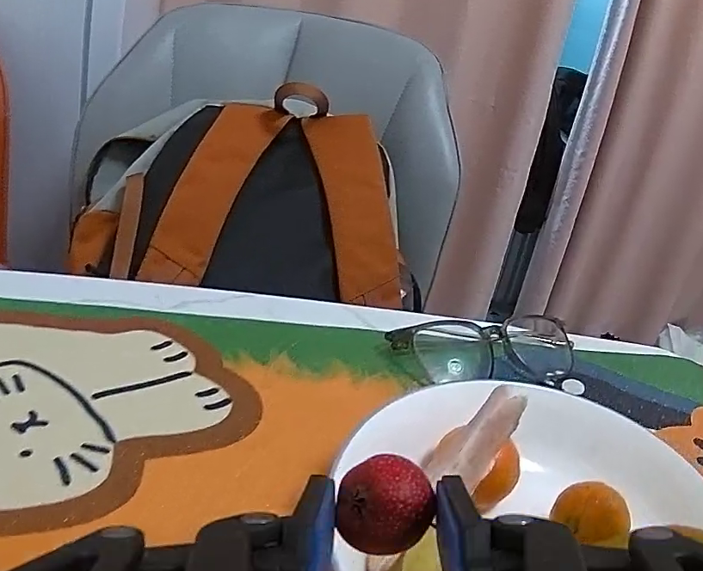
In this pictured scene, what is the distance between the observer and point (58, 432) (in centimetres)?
29.9

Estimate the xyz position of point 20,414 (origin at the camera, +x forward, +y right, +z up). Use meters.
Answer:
(0.303, -0.177, -0.065)

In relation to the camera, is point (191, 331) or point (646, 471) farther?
point (191, 331)

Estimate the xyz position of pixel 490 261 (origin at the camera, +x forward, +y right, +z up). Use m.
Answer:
(1.662, 0.363, 0.065)

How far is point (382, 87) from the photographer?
75.0cm

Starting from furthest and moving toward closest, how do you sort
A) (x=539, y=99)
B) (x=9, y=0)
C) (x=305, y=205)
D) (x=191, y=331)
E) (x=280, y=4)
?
(x=539, y=99)
(x=280, y=4)
(x=9, y=0)
(x=305, y=205)
(x=191, y=331)

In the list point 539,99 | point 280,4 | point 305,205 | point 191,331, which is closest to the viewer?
point 191,331

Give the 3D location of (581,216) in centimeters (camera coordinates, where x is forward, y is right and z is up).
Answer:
(159.6, 59.7, 18.8)

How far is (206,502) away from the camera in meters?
0.280

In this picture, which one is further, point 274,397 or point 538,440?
point 274,397

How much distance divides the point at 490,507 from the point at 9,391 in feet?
0.866

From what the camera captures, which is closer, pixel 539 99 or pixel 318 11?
pixel 318 11

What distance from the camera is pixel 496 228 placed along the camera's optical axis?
5.307 ft

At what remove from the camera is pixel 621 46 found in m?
1.365

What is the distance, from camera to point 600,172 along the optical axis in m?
1.536

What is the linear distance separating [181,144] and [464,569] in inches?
25.60

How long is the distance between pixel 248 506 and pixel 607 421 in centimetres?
19.4

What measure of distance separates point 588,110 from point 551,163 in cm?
19.7

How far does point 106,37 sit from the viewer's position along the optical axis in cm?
87.9

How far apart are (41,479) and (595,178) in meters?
1.536

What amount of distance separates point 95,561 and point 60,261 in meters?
1.030

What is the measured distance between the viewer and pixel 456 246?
1.625 m

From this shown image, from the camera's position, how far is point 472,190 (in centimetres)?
155.9
